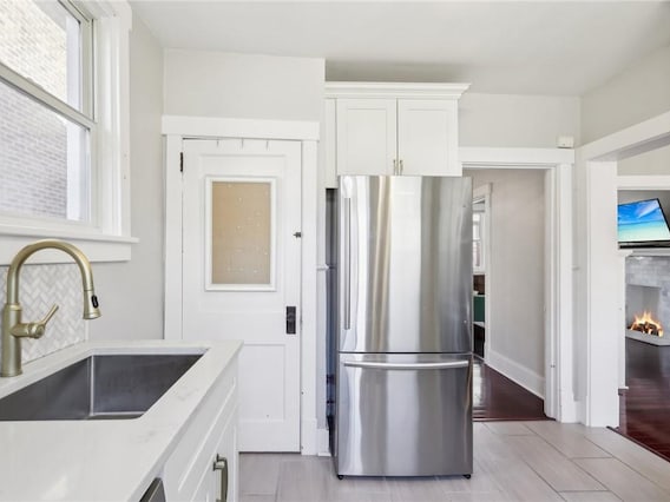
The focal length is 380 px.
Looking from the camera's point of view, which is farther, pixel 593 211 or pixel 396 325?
pixel 593 211

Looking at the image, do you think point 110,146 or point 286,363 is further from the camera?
point 286,363

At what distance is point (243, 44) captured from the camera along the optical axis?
2283 millimetres

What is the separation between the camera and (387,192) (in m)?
2.16

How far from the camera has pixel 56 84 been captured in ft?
4.68

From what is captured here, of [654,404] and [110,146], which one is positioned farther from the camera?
[654,404]

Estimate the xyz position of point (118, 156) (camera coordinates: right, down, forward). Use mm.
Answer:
(-979, -429, 1676)

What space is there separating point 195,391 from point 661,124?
292cm

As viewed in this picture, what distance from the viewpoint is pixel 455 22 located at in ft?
6.84

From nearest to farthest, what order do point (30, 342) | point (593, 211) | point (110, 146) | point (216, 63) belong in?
point (30, 342) → point (110, 146) → point (216, 63) → point (593, 211)

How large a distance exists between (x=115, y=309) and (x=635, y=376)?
5074mm

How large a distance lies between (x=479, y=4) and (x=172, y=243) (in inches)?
84.2

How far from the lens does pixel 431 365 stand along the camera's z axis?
216cm

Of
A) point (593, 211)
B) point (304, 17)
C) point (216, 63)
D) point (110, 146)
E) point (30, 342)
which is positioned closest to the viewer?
point (30, 342)

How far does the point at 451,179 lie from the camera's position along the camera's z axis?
219 cm

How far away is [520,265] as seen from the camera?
3.90 metres

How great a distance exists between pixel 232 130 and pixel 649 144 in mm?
2685

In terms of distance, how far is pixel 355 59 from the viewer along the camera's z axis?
2472mm

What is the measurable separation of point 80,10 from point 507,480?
125 inches

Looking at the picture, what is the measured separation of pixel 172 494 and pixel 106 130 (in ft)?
5.04

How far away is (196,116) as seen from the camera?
7.76 feet

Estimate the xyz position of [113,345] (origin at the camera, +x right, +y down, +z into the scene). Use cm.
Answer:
(-76, 33, 127)

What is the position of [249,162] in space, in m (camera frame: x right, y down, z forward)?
(-0.55, -0.57, 2.41)
